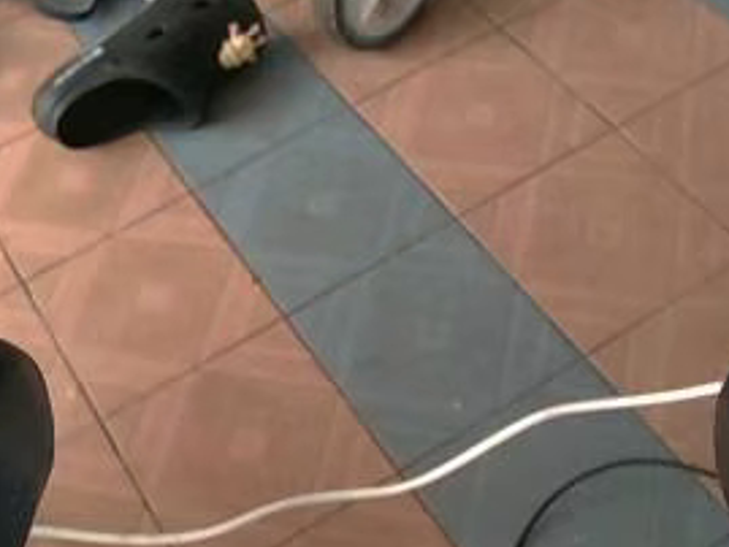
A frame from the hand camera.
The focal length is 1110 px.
Please report the distance between the lens and point (126, 112). roughly 115.3 centimetres
How much further away from here is point (147, 134) than point (266, 440)? roughly 21.7 centimetres
From this vantage point, how far off is point (318, 242)? roughly 104.8 centimetres
Would point (521, 104) be more than 240 centimetres from the camera in this shot? Answer yes or no. no
How far is point (107, 185) from me, looking through this camera? roughly 112.4 centimetres
Give the 3D distance separating point (266, 440) and point (676, 85). roughly 53.4 centimetres
